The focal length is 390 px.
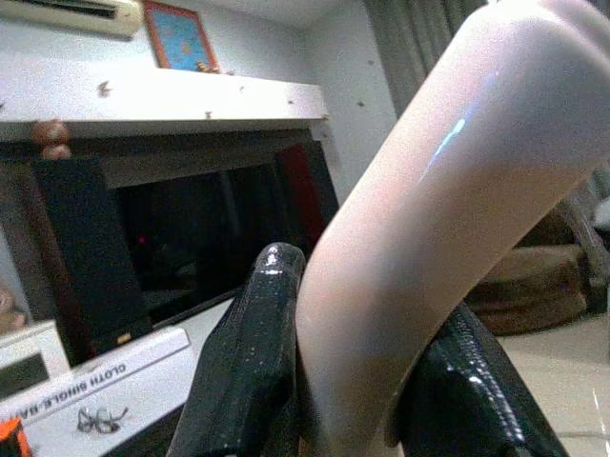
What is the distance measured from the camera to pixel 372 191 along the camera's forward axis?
0.060 meters

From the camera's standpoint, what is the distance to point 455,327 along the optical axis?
0.062 m

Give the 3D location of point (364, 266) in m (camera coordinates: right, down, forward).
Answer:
(0.009, 0.006, 0.058)

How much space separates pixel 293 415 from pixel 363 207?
3.3 cm

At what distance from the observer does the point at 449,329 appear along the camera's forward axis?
2.42 inches

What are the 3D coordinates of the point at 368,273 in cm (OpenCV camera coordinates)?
(0.9, 0.7, 5.7)

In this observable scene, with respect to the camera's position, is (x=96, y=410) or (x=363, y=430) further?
(x=96, y=410)

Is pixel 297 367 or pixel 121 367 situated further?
pixel 121 367

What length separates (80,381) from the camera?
93.8 centimetres

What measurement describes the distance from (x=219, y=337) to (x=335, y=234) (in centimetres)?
2.5

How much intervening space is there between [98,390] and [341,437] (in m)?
1.072

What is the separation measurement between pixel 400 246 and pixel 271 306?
2.3 cm

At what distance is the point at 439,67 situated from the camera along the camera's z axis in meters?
0.061

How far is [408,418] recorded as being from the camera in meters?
0.063

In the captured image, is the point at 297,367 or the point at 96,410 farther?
the point at 96,410

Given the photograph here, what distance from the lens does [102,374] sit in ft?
3.189

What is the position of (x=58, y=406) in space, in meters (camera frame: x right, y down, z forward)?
(-0.562, 0.416, 0.880)

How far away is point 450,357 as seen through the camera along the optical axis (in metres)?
0.058

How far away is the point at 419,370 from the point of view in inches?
2.37

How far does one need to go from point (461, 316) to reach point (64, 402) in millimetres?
1086
